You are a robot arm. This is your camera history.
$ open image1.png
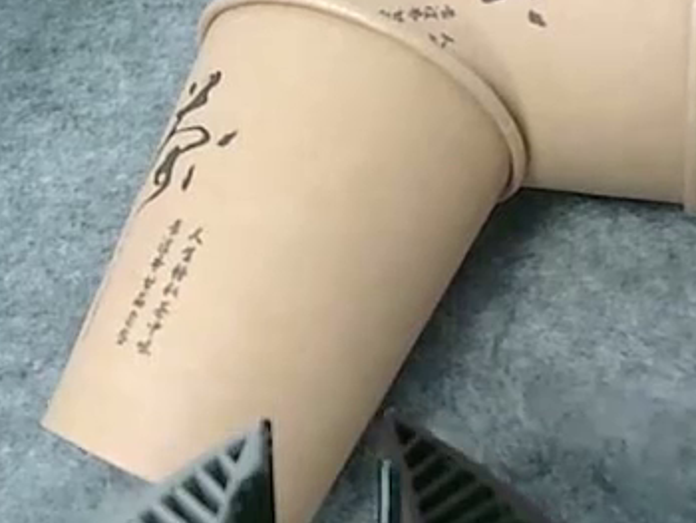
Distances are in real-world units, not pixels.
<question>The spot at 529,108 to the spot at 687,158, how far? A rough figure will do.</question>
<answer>Roughly 1 inch</answer>
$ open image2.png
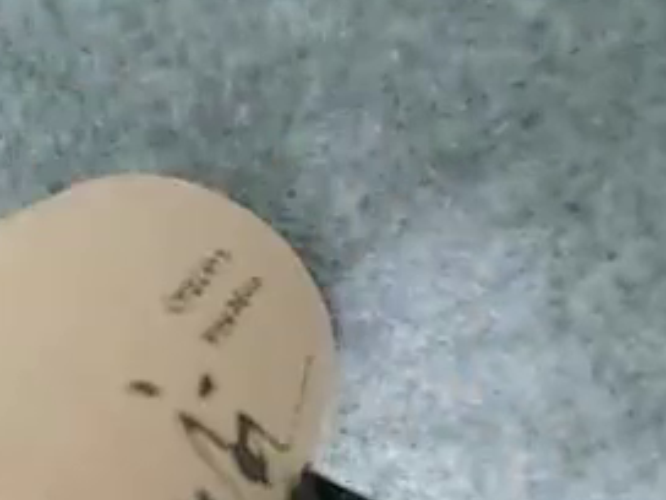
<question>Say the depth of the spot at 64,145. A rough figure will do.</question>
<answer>Roughly 6 inches</answer>
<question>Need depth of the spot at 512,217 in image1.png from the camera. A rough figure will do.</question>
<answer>Roughly 8 inches</answer>
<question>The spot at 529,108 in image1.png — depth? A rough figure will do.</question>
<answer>Roughly 7 inches</answer>
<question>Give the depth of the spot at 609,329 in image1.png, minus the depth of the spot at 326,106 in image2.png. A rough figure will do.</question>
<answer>1 inch</answer>
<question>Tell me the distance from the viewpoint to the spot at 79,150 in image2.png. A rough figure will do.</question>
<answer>Roughly 7 inches</answer>
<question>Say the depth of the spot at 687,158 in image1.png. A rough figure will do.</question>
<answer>Roughly 6 inches</answer>
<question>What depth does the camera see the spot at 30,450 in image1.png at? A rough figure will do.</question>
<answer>Roughly 8 inches</answer>
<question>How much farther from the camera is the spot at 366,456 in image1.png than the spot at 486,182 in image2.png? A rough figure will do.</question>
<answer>1 inch</answer>
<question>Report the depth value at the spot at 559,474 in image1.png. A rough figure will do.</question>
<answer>Roughly 7 inches</answer>
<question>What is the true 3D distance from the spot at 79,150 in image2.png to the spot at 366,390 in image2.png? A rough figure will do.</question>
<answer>Roughly 2 inches</answer>
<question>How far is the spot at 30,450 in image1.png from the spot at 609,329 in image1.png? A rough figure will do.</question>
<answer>Roughly 5 inches</answer>
